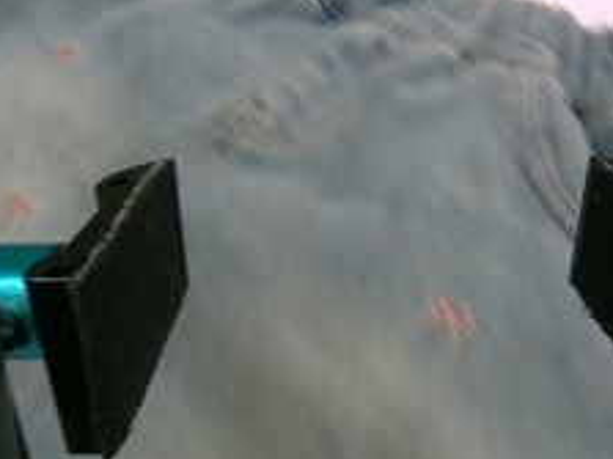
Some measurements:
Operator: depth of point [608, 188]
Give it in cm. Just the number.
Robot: 9.9
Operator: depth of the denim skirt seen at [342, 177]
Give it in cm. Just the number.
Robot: 20.6
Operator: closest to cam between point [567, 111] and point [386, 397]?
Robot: point [386, 397]
